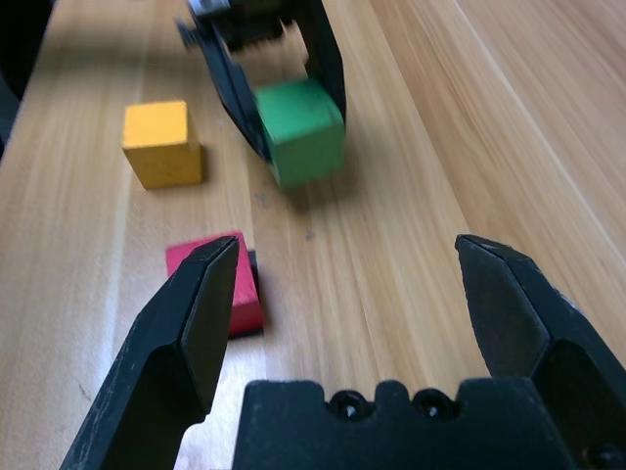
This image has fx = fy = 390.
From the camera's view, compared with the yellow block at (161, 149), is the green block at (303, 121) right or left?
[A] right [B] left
A
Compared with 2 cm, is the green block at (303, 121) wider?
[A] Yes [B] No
A
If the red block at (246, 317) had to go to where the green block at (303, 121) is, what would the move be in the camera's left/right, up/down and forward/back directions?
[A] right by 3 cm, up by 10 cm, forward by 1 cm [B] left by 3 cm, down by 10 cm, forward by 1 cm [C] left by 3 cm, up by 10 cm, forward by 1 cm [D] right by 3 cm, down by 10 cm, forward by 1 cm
A
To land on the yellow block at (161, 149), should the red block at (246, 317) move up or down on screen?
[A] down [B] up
B
